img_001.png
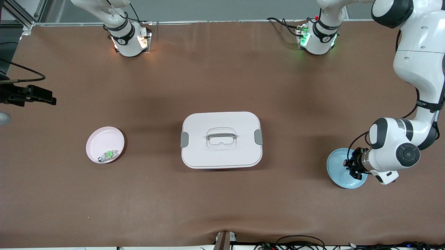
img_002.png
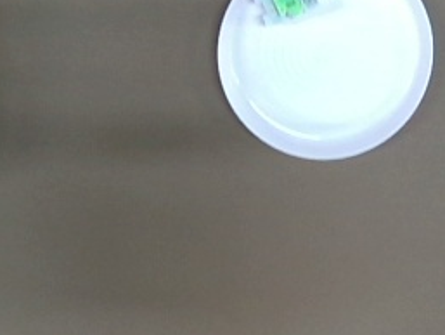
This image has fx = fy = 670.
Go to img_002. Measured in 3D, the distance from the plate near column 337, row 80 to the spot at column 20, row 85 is 0.29 m.
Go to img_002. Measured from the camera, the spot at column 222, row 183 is 0.63 m away.
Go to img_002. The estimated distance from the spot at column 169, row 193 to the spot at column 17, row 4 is 0.21 m.
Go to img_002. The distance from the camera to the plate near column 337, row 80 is 0.59 m.
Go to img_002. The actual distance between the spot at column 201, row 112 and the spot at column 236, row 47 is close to 0.07 m.
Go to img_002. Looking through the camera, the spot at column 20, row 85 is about 0.62 m away.
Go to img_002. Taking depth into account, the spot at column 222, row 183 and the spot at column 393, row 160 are 0.16 m apart.
